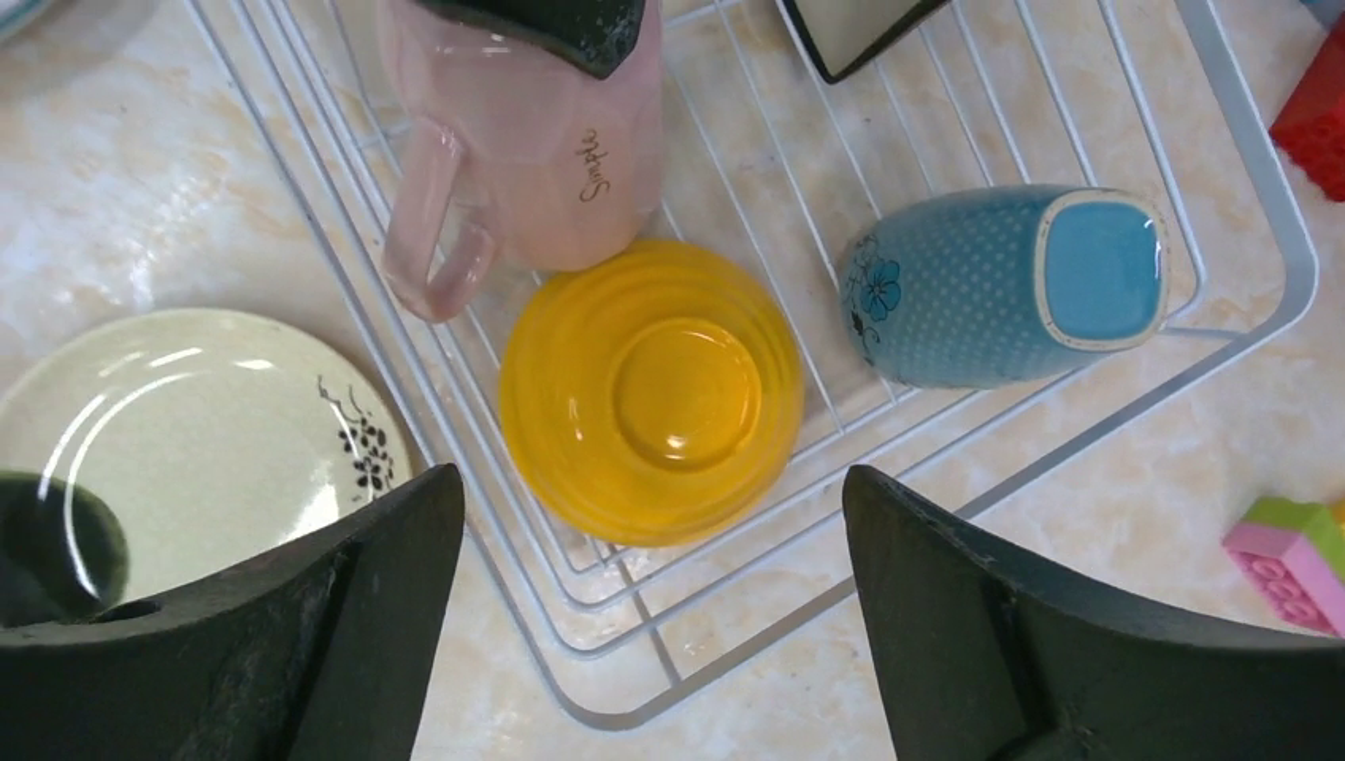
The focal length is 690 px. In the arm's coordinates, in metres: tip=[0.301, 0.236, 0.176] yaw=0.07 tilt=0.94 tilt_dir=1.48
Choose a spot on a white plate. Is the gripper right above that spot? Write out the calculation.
White plate: pixel (199, 411)
Spot straight below the gripper: (601, 458)
Error right in the picture ≈ -0.151 m
Error up in the picture ≈ 0.016 m
Picture right, in the arm's axes = (cos(yaw), sin(yaw)) = (cos(0.07), sin(0.07)) = (0.998, 0.070)
Picture up, in the arm's axes = (-sin(yaw), cos(yaw)) = (-0.070, 0.998)
Move = error right × picture right + error up × picture up = -0.151 × (0.998, 0.070) + 0.016 × (-0.070, 0.998) = (-0.152, 0.005) m
New position = tip + move = (0.301, 0.236) + (-0.152, 0.005) = (0.149, 0.241) m
Distance to move = √((-0.152)² + 0.005²) = 0.152 m
Lined up (within 0.02 m)? 0.152 ≥ 0.02, so no
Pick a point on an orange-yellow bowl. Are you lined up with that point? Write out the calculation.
Orange-yellow bowl: pixel (651, 376)
Spot straight below the gripper: (601, 458)
Error right in the picture ≈ 0.016 m
Error up in the picture ≈ 0.029 m
Picture right, in the arm's axes = (cos(yaw), sin(yaw)) = (cos(0.07), sin(0.07)) = (0.998, 0.070)
Picture up, in the arm's axes = (-sin(yaw), cos(yaw)) = (-0.070, 0.998)
Move = error right × picture right + error up × picture up = 0.016 × (0.998, 0.070) + 0.029 × (-0.070, 0.998) = (0.014, 0.030) m
New position = tip + move = (0.301, 0.236) + (0.014, 0.030) = (0.315, 0.266) m
Distance to move = √(0.014² + 0.030²) = 0.033 m
Lined up (within 0.02 m)? 0.033 ≥ 0.02, so no
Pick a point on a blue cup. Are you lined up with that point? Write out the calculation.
Blue cup: pixel (1006, 278)
Spot straight below the gripper: (601, 458)
Error right in the picture ≈ 0.120 m
Error up in the picture ≈ 0.059 m
Picture right, in the arm's axes = (cos(yaw), sin(yaw)) = (cos(0.07), sin(0.07)) = (0.998, 0.070)
Picture up, in the arm's axes = (-sin(yaw), cos(yaw)) = (-0.070, 0.998)
Move = error right × picture right + error up × picture up = 0.120 × (0.998, 0.070) + 0.059 × (-0.070, 0.998) = (0.116, 0.067) m
New position = tip + move = (0.301, 0.236) + (0.116, 0.067) = (0.417, 0.303) m
Distance to move = √(0.116² + 0.067²) = 0.134 m
Lined up (within 0.02 m)? 0.134 ≥ 0.02, so no
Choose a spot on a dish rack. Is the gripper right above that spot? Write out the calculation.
Dish rack: pixel (996, 102)
Spot straight below the gripper: (601, 458)
Error right in the picture ≈ 0.206 m
Error up in the picture ≈ 0.177 m
Picture right, in the arm's axes = (cos(yaw), sin(yaw)) = (cos(0.07), sin(0.07)) = (0.998, 0.070)
Picture up, in the arm's axes = (-sin(yaw), cos(yaw)) = (-0.070, 0.998)
Move = error right × picture right + error up × picture up = 0.206 × (0.998, 0.070) + 0.177 × (-0.070, 0.998) = (0.193, 0.191) m
New position = tip + move = (0.301, 0.236) + (0.193, 0.191) = (0.494, 0.427) m
Distance to move = √(0.193² + 0.191²) = 0.272 m
Lined up (within 0.02 m)? 0.272 ≥ 0.02, so no
